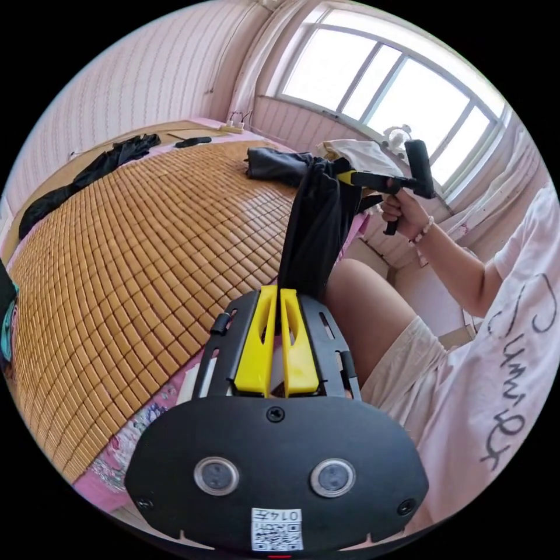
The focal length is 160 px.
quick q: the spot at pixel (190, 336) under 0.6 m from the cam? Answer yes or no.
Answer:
Yes
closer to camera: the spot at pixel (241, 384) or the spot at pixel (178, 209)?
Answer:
The spot at pixel (241, 384)
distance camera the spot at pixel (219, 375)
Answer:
0.061 m
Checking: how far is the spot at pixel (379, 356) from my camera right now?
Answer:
0.283 m
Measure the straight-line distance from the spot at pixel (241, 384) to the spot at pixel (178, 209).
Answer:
0.502 m
